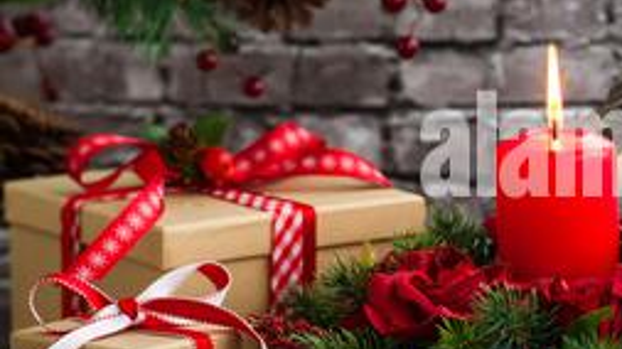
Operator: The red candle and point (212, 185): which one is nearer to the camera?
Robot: The red candle.
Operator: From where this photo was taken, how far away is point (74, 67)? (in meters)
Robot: 1.78 m.
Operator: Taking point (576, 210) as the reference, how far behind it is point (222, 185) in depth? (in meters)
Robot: 0.21 m.
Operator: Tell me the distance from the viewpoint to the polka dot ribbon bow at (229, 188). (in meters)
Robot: 1.40 m.
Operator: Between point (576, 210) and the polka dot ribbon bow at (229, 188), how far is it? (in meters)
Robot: 0.30 m.
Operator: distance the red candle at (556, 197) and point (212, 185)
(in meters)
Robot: 0.30 m.
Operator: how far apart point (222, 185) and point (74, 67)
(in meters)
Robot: 0.43 m.
